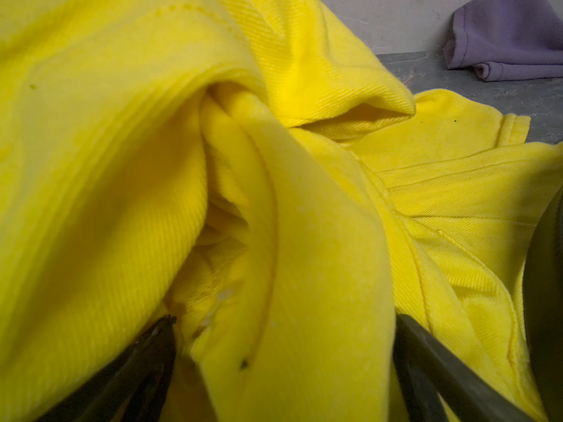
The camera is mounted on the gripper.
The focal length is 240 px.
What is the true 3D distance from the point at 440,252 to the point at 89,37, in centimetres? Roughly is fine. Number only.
16
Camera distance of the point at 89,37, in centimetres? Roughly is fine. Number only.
6
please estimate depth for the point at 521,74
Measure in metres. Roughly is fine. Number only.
0.27
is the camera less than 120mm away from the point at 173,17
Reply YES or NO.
YES
